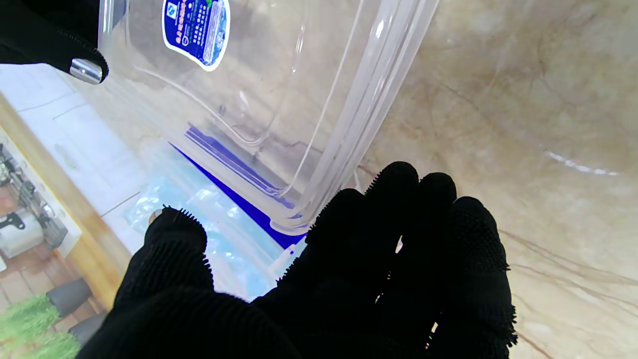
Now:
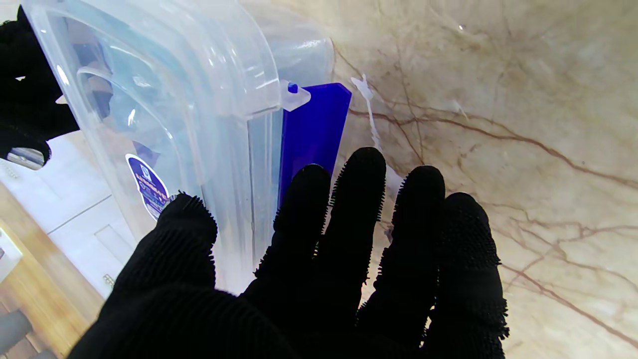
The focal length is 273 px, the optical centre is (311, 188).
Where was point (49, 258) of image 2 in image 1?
[103, 236]
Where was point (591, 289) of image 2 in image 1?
hidden
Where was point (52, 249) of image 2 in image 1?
[105, 229]
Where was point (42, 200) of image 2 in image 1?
[96, 187]
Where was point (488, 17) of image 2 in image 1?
[424, 121]
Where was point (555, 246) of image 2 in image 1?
hidden
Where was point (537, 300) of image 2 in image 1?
hidden
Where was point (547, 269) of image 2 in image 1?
hidden
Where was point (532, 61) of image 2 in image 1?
[451, 152]
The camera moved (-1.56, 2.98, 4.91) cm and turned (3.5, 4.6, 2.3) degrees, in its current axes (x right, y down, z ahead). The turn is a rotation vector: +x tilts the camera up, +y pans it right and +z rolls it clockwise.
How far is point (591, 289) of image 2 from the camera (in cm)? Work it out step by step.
Same point in image 1: hidden, so can't triangulate
Depth by eye ~ 11.0 cm
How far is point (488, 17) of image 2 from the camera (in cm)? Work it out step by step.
Same point in image 1: (424, 121)
Lens distortion: small
Without the rotation = (424, 121) rotated by (-3.5, -4.6, -2.3) degrees = (396, 136)
Shift in y = 136 - 17 = 119 px
Pixels from centre = 136 - 188 = -52 px
Depth = (focal length * move down - pixels from centre * move ahead) / shift = (273 * 2.98 - (-52) * 4.91) / 119 = (813.54 - (-255.32)) / 119 = 1068.86 / 119 = 9.0 cm
